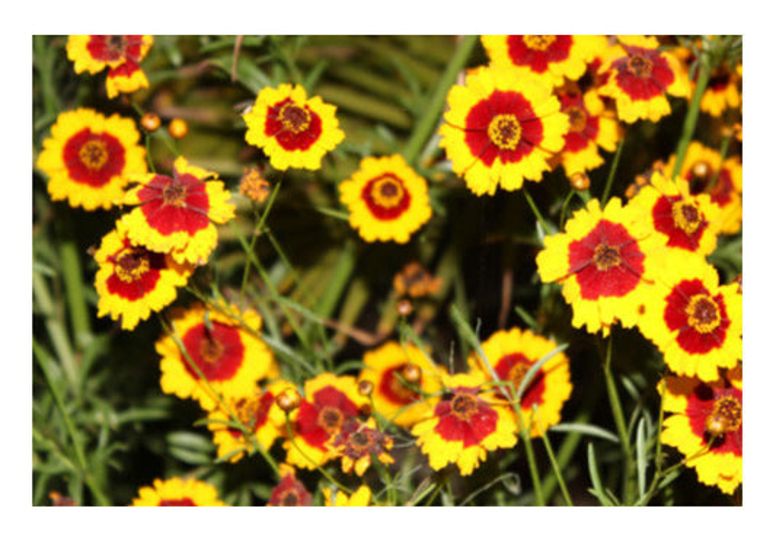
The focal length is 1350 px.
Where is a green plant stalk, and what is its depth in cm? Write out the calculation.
Pixel: (619, 425)
Edges: (609, 336), (632, 502)
Size in the image = sqrt((632 - 609)^2 + (502 - 336)^2) = 168 px
Real size ≈ 4.9 cm
Distance = focal length * real size / size in the image = 1350 * 4.9 / 168 = 39.4 cm
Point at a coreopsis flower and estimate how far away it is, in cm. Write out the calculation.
Pixel: (602, 264)
Edges: (597, 331), (612, 198)
Size in the image = sqrt((612 - 597)^2 + (331 - 198)^2) = 134 px
Real size ≈ 3.7 cm
Distance = focal length * real size / size in the image = 1350 * 3.7 / 134 = 37.3 cm
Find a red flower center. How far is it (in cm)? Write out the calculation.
Pixel: (606, 261)
Edges: (593, 299), (619, 224)
Size in the image = sqrt((619 - 593)^2 + (299 - 224)^2) = 79 px
Real size ≈ 2.2 cm
Distance = focal length * real size / size in the image = 1350 * 2.2 / 79 = 37.6 cm
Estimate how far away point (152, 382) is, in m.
0.48
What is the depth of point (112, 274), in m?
0.38
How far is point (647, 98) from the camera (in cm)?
39.3
